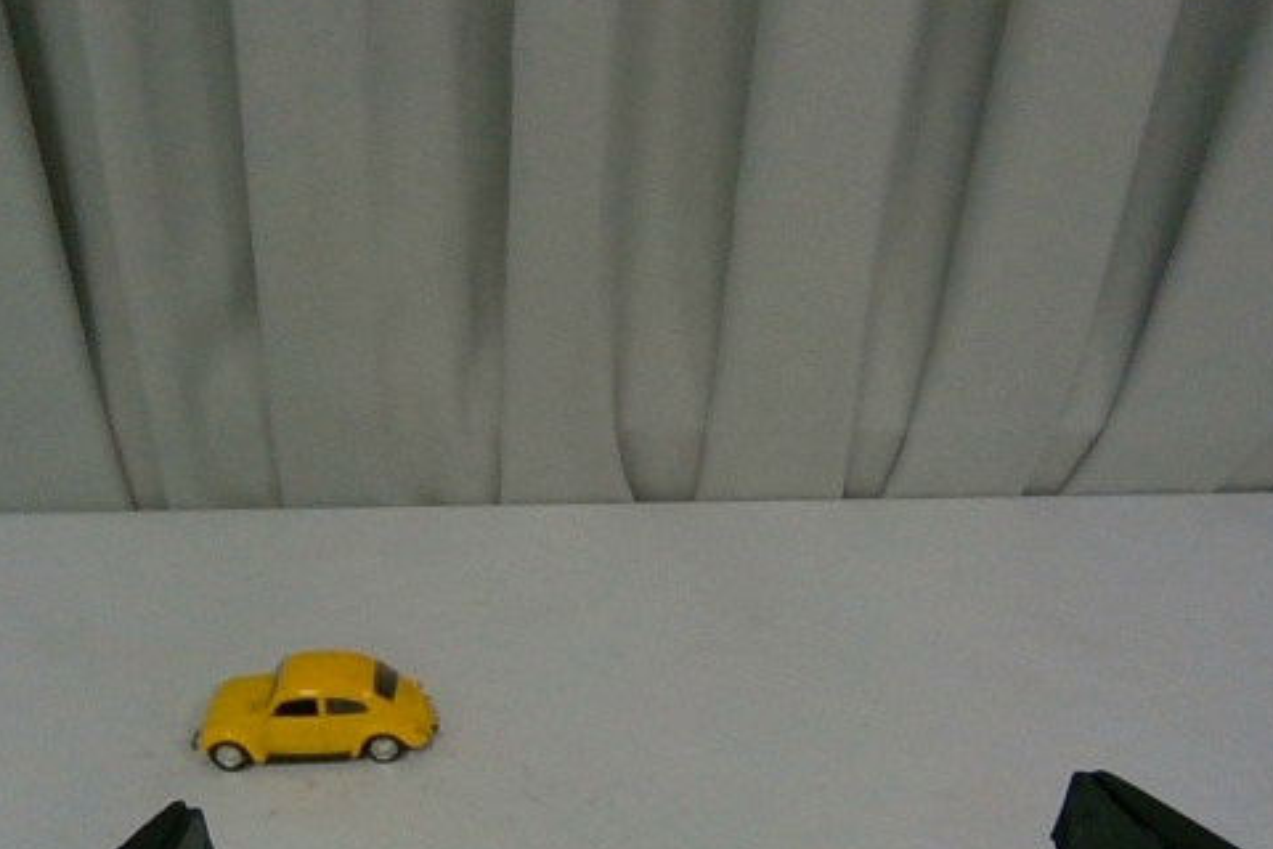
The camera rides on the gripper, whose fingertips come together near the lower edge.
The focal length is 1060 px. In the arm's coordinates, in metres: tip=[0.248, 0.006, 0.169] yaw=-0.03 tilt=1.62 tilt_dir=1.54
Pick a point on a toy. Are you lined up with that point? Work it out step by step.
Toy: at (330, 704)
Where the gripper would land if lowered straight down: below the picture
Offset right in the picture ≈ -0.085 m
Offset up in the picture ≈ 0.286 m
Picture right, in the arm's axes = (cos(yaw), sin(yaw)) = (cos(-0.03), sin(-0.03)) = (1.000, -0.030)
Picture up, in the arm's axes = (-sin(yaw), cos(yaw)) = (0.030, 1.000)
Move = offset right · picture right + offset up · picture up = -0.085 · (1.000, -0.030) + 0.286 · (0.030, 1.000) = (-0.076, 0.289) m
Target = tip + move = (0.248, 0.006) + (-0.076, 0.289) = (0.172, 0.295) m
Distance to move = √((-0.076)² + 0.289²) = 0.299 m
Lined up (within 0.02 m)? 0.299 ≥ 0.02, so no
